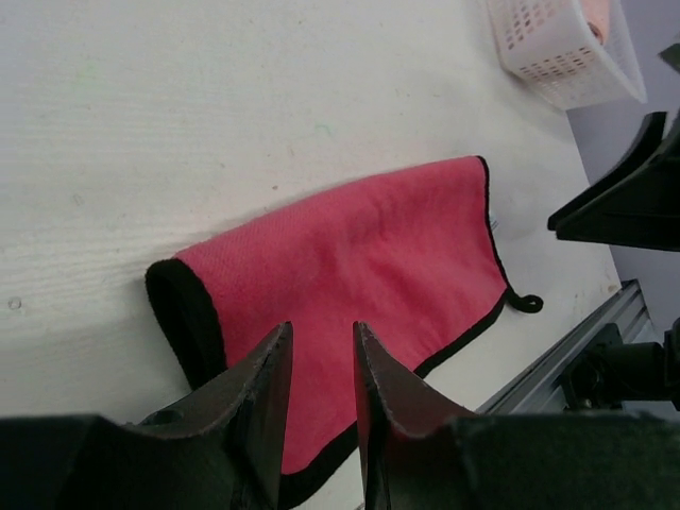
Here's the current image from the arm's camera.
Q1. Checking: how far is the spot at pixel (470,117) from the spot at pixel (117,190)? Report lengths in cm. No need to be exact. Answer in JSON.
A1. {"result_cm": 36}

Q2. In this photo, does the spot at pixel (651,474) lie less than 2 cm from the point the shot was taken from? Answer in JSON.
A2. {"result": false}

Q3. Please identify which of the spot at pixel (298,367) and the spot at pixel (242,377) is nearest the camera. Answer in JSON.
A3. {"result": "spot at pixel (242,377)"}

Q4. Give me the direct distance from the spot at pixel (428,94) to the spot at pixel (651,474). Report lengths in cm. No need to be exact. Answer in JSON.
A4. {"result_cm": 39}

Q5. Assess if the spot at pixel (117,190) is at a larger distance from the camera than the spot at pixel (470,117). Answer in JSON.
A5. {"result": false}

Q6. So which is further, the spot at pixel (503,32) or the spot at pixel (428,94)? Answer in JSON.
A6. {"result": "spot at pixel (503,32)"}

